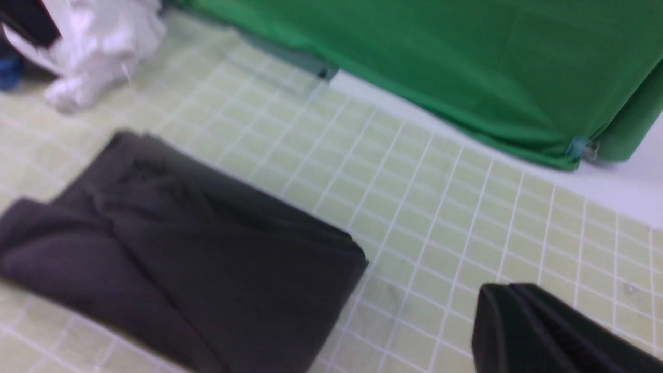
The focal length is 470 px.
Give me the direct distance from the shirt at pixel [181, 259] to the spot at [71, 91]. Estimated: 11.7 inches.
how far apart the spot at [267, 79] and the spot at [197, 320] Straight line: 14.9 inches.
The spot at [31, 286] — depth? Estimated at 18.1 inches.
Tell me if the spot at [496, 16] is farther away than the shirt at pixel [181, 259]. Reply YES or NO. YES
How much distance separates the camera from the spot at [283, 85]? Approximately 27.2 inches.
